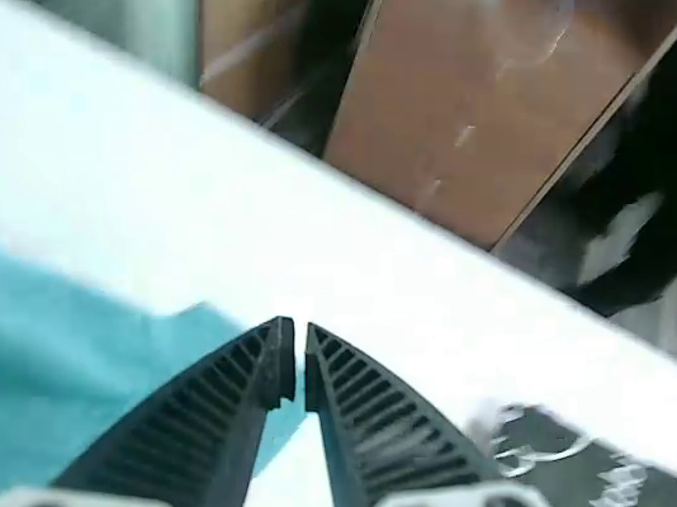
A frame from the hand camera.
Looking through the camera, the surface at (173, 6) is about 1328 mm away.
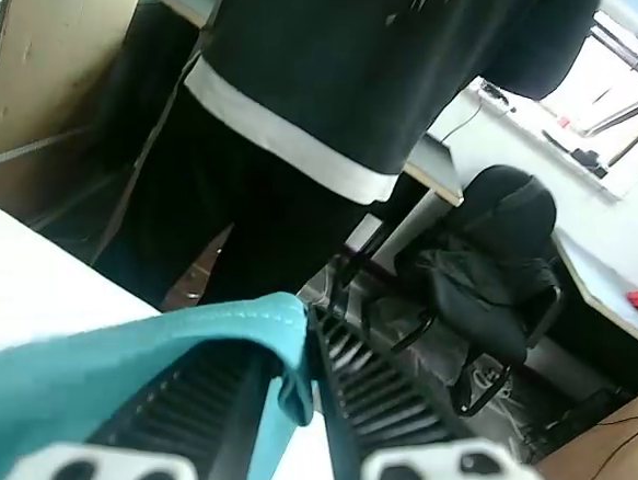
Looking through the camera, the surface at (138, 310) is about 506 mm away.
